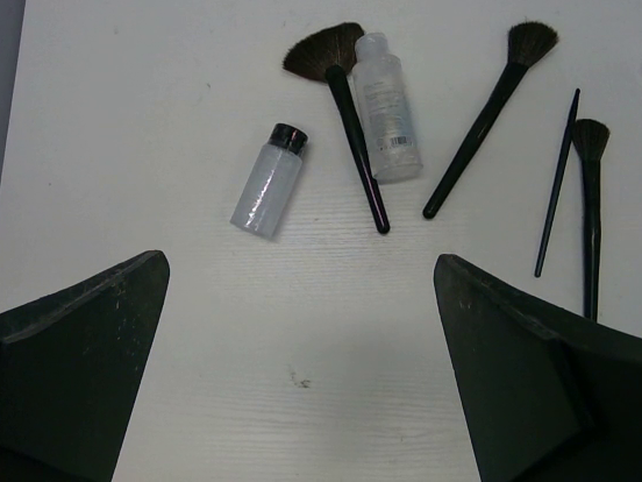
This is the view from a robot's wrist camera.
**Question:** Asked which side of the black fan brush @ (323,57) the long brush @ (533,40) is on, which answer would be the truth, right or left?
**Answer:** right

**Question:** If the black cap @ (287,137) tows the long brush @ (533,40) behind it, which way is the pair heading in the image, left or right?
**Answer:** left

